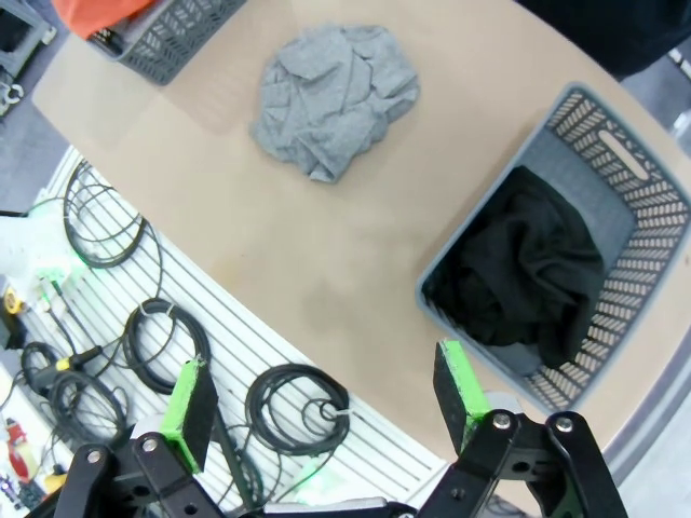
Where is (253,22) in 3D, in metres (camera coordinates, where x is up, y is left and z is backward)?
(0.370, 0.138, -0.497)

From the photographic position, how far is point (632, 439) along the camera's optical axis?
1.189 m

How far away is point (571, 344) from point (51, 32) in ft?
8.505

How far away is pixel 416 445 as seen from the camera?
0.629 meters

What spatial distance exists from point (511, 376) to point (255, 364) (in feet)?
1.420

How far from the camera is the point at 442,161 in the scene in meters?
0.474

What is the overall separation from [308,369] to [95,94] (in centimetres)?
60.2

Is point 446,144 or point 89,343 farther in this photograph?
point 89,343

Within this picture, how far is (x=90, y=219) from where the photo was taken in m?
0.697

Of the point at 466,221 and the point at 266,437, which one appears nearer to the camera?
the point at 466,221

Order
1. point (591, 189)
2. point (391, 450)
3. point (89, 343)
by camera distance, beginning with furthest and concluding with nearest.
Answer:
1. point (89, 343)
2. point (391, 450)
3. point (591, 189)

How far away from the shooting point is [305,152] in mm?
467

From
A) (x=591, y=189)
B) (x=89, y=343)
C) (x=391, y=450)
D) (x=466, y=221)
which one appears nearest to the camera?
(x=466, y=221)

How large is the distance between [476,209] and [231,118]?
1.165 feet

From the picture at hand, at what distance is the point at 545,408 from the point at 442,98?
0.393 meters

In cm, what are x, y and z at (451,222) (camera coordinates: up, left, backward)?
(5.8, -13.2, -47.4)

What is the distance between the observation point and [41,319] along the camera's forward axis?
0.713 metres

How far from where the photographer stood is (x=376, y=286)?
0.487 m

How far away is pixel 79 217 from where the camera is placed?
2.282 feet

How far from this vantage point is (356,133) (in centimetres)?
45.3

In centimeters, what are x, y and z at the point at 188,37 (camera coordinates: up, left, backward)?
(33.3, 22.5, -46.5)

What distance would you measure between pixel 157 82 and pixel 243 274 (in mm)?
318

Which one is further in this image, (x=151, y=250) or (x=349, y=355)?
(x=151, y=250)
